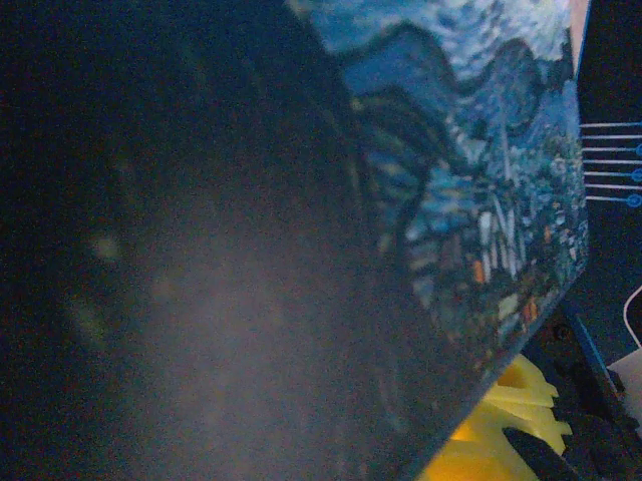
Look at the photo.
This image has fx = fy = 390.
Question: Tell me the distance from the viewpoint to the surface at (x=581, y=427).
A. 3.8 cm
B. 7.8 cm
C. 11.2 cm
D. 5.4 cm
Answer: C

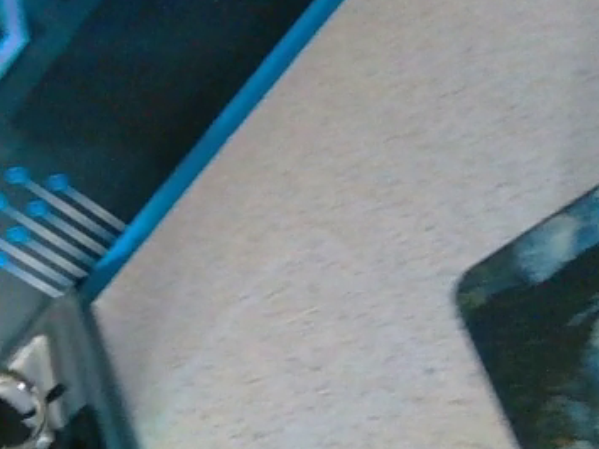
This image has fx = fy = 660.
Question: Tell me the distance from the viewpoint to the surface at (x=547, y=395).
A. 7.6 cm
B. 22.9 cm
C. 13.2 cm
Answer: B

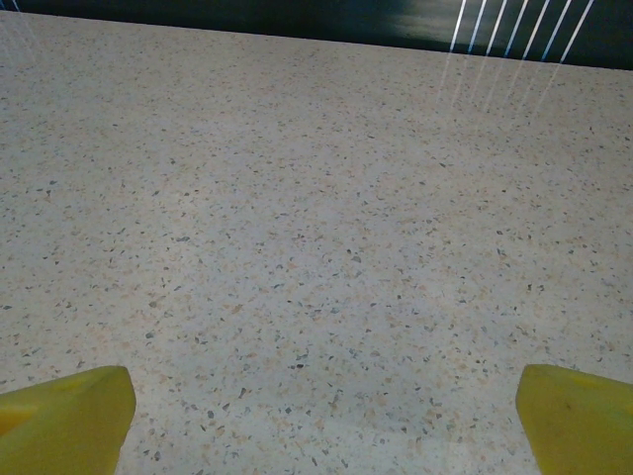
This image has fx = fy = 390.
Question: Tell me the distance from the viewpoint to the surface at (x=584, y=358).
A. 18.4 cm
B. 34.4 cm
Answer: A

